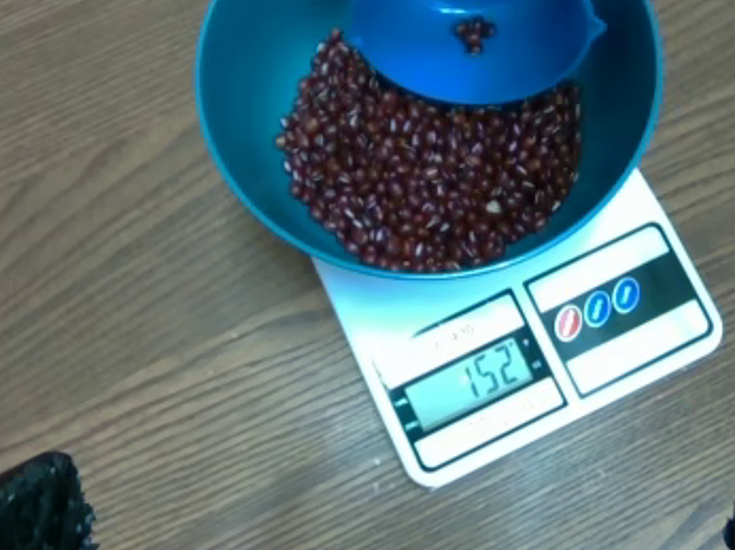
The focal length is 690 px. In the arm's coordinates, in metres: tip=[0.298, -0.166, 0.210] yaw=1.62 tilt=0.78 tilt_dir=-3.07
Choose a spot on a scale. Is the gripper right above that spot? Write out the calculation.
Scale: pixel (498, 353)
Where the gripper would land: (432, 487)
Offset right in the image: about 0.029 m
Offset up in the image: about 0.055 m
Image right, in the arm's axes = (cos(yaw), sin(yaw)) = (cos(1.62), sin(1.62)) = (-0.049, 0.999)
Image up, in the arm's axes = (-sin(yaw), cos(yaw)) = (-0.999, -0.049)
Move = offset right * image right + offset up * image up = 0.029 * (-0.049, 0.999) + 0.055 * (-0.999, -0.049) = (-0.056, 0.026) m
New position = tip + move = (0.298, -0.166) + (-0.056, 0.026) = (0.242, -0.140) m
Length of the move = sqrt((-0.056)^2 + 0.026^2) = 0.062 m
Lined up (within 0.02 m)? 0.062 >= 0.02, so no
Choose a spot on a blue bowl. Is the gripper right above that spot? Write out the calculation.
Blue bowl: pixel (281, 1)
Where the gripper would land: (432, 487)
Offset right in the image: about -0.063 m
Offset up in the image: about 0.191 m
Image right, in the arm's axes = (cos(yaw), sin(yaw)) = (cos(1.62), sin(1.62)) = (-0.049, 0.999)
Image up, in the arm's axes = (-sin(yaw), cos(yaw)) = (-0.999, -0.049)
Move = offset right * image right + offset up * image up = -0.063 * (-0.049, 0.999) + 0.191 * (-0.999, -0.049) = (-0.188, -0.072) m
New position = tip + move = (0.298, -0.166) + (-0.188, -0.072) = (0.110, -0.238) m
Length of the move = sqrt((-0.188)^2 + (-0.072)^2) = 0.201 m
Lined up (within 0.02 m)? 0.201 >= 0.02, so no
